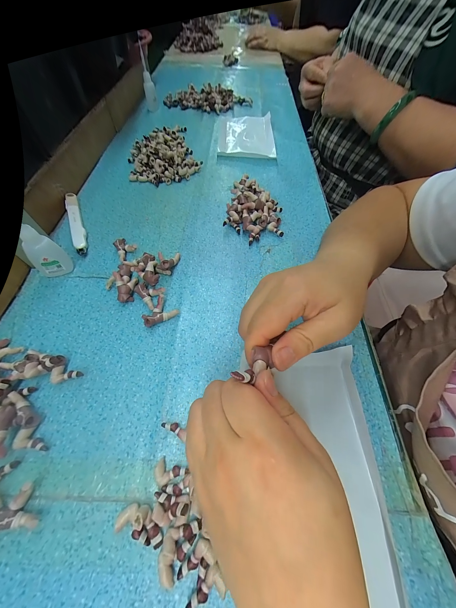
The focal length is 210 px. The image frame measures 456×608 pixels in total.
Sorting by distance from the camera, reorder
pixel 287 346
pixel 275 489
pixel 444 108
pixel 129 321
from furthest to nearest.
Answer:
pixel 444 108 → pixel 129 321 → pixel 287 346 → pixel 275 489

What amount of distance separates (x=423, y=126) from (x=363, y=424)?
0.42m

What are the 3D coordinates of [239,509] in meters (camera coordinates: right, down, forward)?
(0.005, 0.090, 0.092)

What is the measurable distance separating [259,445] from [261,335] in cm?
6.2

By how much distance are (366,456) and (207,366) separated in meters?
0.16

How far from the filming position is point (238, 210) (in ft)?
1.04

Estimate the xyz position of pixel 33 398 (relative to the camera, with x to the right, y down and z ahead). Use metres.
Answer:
(-0.181, 0.088, 0.197)

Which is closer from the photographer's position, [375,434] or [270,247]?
[375,434]

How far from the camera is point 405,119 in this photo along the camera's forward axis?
321 millimetres

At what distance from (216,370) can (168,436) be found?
7.0 centimetres

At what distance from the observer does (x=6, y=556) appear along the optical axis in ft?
0.48

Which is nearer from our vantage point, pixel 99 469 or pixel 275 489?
pixel 275 489

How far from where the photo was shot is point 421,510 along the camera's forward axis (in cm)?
16.5

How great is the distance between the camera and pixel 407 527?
15.9cm

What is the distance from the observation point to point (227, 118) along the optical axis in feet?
1.72

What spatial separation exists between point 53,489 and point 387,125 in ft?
1.97

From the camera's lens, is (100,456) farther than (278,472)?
Yes

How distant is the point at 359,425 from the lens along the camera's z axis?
0.19m

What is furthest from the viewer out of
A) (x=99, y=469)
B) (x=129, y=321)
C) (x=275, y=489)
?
(x=129, y=321)

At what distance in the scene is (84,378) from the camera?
8.15 inches

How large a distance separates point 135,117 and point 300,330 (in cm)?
66.7

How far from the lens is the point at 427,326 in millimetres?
230

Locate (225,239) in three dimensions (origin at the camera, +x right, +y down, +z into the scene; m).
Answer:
(-0.004, -0.094, 0.308)
